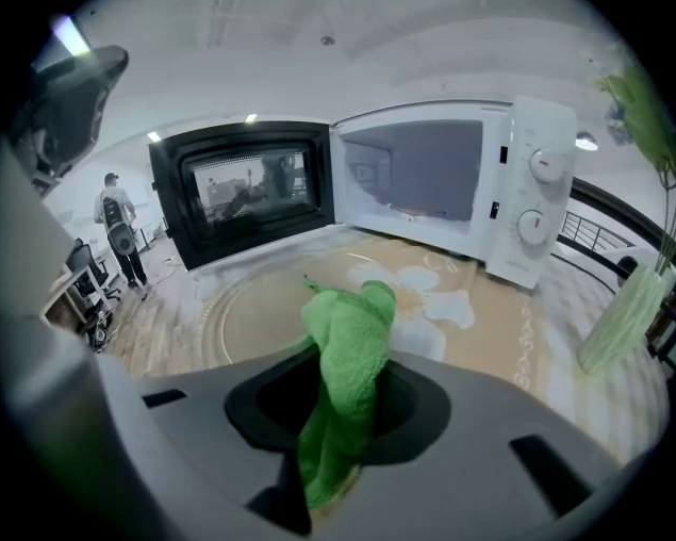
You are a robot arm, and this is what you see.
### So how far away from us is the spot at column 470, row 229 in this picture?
around 0.202 m

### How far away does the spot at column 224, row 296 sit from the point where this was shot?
around 0.193 m

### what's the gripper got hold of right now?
A green cloth.

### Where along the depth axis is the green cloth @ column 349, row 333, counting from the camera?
around 0.088 m

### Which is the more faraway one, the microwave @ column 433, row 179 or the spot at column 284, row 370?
the microwave @ column 433, row 179

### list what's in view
An open white microwave, a green cloth, a glass plate, a patterned mat, a vase with a plant, and a person in the background.

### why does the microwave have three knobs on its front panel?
It has two knobs, not three.

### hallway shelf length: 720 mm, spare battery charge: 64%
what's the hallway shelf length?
720 mm

